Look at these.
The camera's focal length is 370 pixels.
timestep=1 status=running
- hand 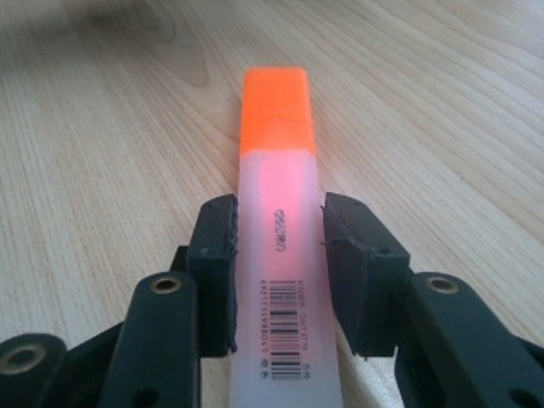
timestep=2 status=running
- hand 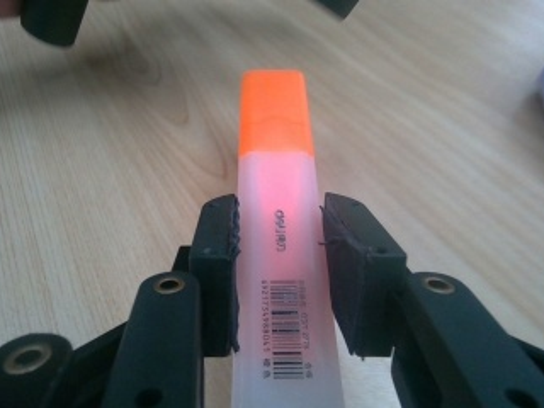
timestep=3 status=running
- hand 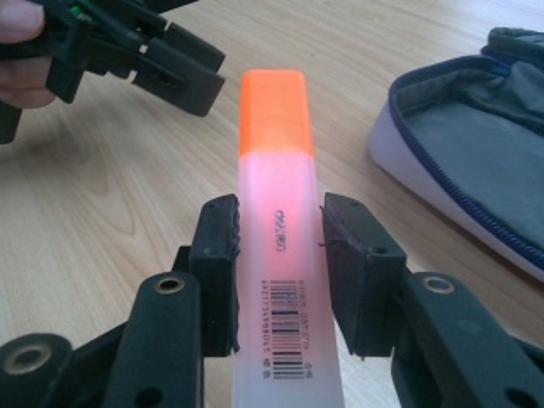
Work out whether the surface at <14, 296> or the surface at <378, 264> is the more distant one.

the surface at <14, 296>

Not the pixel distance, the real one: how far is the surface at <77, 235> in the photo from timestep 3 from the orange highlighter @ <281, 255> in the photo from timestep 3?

It comes to 0.157m.

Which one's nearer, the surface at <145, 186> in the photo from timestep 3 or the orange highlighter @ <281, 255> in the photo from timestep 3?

The orange highlighter @ <281, 255> in the photo from timestep 3, it seems.

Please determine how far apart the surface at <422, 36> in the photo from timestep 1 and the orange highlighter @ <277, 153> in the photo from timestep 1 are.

About 0.120m, straight-line.

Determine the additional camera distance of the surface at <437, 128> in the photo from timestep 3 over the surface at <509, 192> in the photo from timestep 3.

My estimate is 0.032m.

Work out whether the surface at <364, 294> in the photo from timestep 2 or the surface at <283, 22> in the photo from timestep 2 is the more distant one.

The surface at <283, 22> in the photo from timestep 2 sits farther back.

